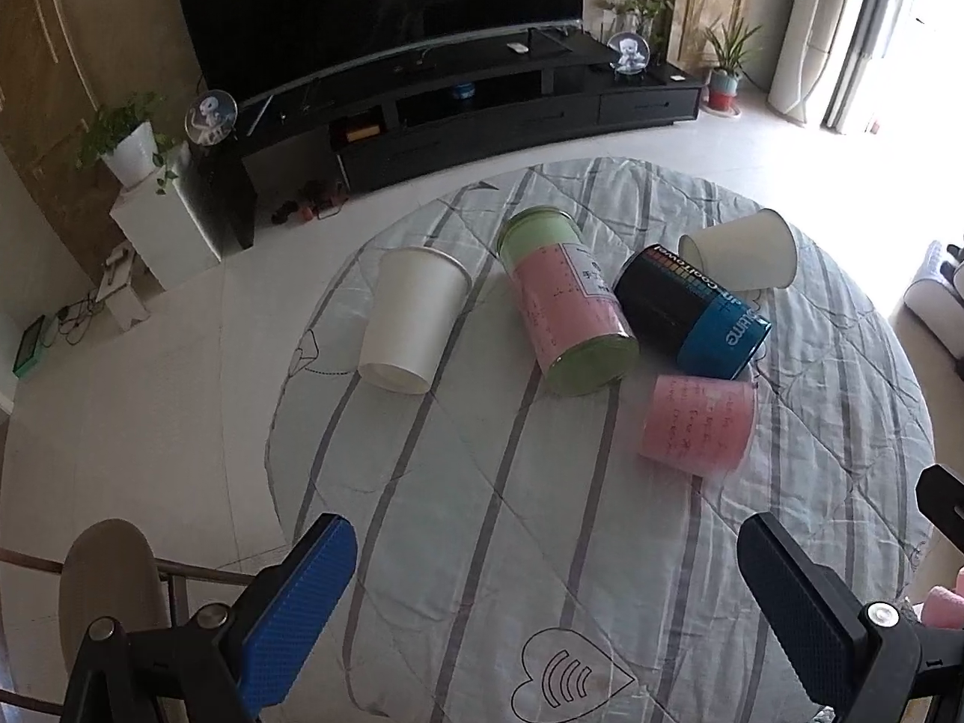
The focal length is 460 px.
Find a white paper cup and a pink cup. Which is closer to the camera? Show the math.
White paper cup: pixel (423, 288), depth ≈ 30.1 cm
Pink cup: pixel (697, 429), depth ≈ 26.3 cm
Compare the depths: 26.3 < 30.1
Closer to the camera: pink cup
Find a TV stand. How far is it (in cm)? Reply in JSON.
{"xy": [394, 123], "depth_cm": 136.1}
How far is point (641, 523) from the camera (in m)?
0.28
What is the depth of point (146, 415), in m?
1.09
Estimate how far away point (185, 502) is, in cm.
96.8
